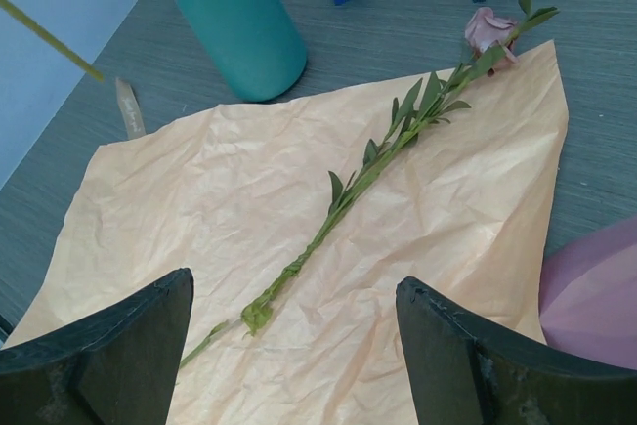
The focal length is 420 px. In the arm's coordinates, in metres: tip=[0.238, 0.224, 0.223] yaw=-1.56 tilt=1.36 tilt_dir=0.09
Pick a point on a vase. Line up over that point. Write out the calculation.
Vase: at (244, 29)
Going straight down, the gripper lands at: (398, 371)
Gap right in the picture ≈ -0.096 m
Gap up in the picture ≈ 0.305 m
Picture right, in the arm's axes = (cos(yaw), sin(yaw)) = (cos(-1.56), sin(-1.56)) = (0.011, -1.000)
Picture up, in the arm's axes = (-sin(yaw), cos(yaw)) = (1.000, 0.011)
Move = gap right × picture right + gap up × picture up = -0.096 × (0.011, -1.000) + 0.305 × (1.000, 0.011) = (0.304, 0.099) m
New position = tip + move = (0.238, 0.224) + (0.304, 0.099) = (0.542, 0.323) m
Length of the move = √(0.304² + 0.099²) = 0.320 m
Lined up before moving (within 0.02 m)? 0.320 ≥ 0.02, so no
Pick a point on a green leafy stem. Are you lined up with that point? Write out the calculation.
Green leafy stem: at (440, 103)
Going straight down, the gripper lands at: (398, 371)
Gap right in the picture ≈ 0.065 m
Gap up in the picture ≈ 0.218 m
Picture right, in the arm's axes = (cos(yaw), sin(yaw)) = (cos(-1.56), sin(-1.56)) = (0.011, -1.000)
Picture up, in the arm's axes = (-sin(yaw), cos(yaw)) = (1.000, 0.011)
Move = gap right × picture right + gap up × picture up = 0.065 × (0.011, -1.000) + 0.218 × (1.000, 0.011) = (0.219, -0.063) m
New position = tip + move = (0.238, 0.224) + (0.219, -0.063) = (0.457, 0.161) m
Length of the move = √(0.219² + (-0.063)²) = 0.228 m
Lined up (within 0.02 m)? 0.228 ≥ 0.02, so no
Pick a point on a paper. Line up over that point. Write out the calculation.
Paper: at (201, 197)
Going straight down, the gripper lands at: (398, 371)
Gap right in the picture ≈ -0.187 m
Gap up in the picture ≈ 0.188 m
Picture right, in the arm's axes = (cos(yaw), sin(yaw)) = (cos(-1.56), sin(-1.56)) = (0.011, -1.000)
Picture up, in the arm's axes = (-sin(yaw), cos(yaw)) = (1.000, 0.011)
Move = gap right × picture right + gap up × picture up = -0.187 × (0.011, -1.000) + 0.188 × (1.000, 0.011) = (0.186, 0.189) m
New position = tip + move = (0.238, 0.224) + (0.186, 0.189) = (0.424, 0.413) m
Length of the move = √(0.186² + 0.189²) = 0.265 m
Lined up before moving (within 0.02 m)? 0.265 ≥ 0.02, so no
